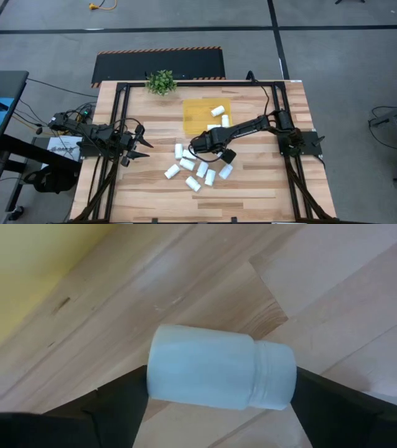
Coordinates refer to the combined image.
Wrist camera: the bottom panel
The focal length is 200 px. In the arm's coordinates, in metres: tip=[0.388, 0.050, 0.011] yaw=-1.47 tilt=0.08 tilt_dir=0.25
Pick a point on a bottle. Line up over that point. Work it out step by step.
Bottle: pixel (220, 376)
Where the gripper would land: (219, 371)
Gap right in the image ≈ -0.002 m
Gap up in the image ≈ 0.004 m
Image right, in the arm's axes = (cos(yaw), sin(yaw)) = (cos(-1.47), sin(-1.47)) = (0.101, -0.995)
Image up, in the arm's axes = (-sin(yaw), cos(yaw)) = (0.995, 0.101)
Move = gap right × image right + gap up × image up = -0.002 × (0.101, -0.995) + 0.004 × (0.995, 0.101) = (0.004, 0.002) m
New position = tip + move = (0.388, 0.050) + (0.004, 0.002) = (0.392, 0.052) m
Distance to move = √(0.004² + 0.002²) = 0.004 m
Lined up before the move (within 0.02 m)? 0.004 < 0.02, so yes
